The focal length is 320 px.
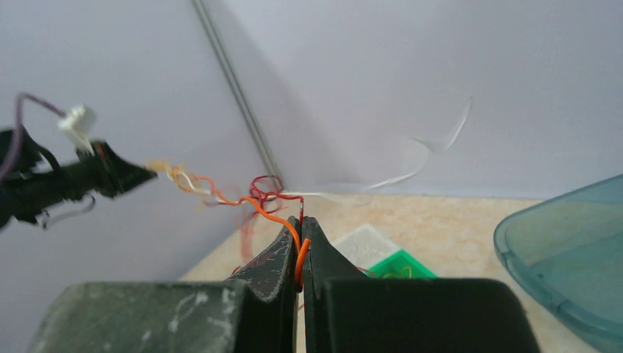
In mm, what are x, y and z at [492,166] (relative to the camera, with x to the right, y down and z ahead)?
(406, -27, 708)

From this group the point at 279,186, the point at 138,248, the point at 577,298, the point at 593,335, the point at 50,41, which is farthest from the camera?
the point at 279,186

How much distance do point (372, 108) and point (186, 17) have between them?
0.626 metres

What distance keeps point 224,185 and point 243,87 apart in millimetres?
332

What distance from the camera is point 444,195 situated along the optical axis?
0.787m

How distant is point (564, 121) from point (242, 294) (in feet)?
2.432

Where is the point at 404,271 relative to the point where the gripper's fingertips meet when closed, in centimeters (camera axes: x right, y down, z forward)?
(15.8, 13.2, 37.6)

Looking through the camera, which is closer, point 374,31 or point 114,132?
point 374,31

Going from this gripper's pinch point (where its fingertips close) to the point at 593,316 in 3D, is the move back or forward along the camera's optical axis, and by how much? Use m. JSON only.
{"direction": "forward", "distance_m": 0.194}

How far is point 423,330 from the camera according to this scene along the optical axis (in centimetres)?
3.0

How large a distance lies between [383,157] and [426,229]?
24.8 centimetres

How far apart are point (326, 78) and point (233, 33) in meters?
0.350

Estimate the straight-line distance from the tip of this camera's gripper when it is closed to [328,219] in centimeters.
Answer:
73.5

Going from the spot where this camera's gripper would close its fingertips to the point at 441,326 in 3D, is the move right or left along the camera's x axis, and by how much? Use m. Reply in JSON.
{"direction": "right", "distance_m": 0.017}

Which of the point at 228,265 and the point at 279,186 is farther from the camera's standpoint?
the point at 279,186

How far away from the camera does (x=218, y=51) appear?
1.008m

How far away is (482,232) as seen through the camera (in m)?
0.628

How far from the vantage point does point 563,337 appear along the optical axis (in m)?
0.409

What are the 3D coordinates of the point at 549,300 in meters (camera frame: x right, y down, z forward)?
(0.287, 0.147, 0.379)

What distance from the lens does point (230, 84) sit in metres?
1.050

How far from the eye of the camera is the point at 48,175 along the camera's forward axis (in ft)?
1.544

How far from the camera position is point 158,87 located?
0.882 meters

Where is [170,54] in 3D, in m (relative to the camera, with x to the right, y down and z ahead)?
(-0.408, -0.357, 0.908)

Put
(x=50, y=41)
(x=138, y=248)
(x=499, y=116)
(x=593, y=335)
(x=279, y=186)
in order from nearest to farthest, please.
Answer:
(x=593, y=335) < (x=499, y=116) < (x=50, y=41) < (x=138, y=248) < (x=279, y=186)

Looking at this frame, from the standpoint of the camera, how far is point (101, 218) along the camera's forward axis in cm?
78.0

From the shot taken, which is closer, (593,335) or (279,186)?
(593,335)

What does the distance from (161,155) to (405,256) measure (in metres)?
0.709
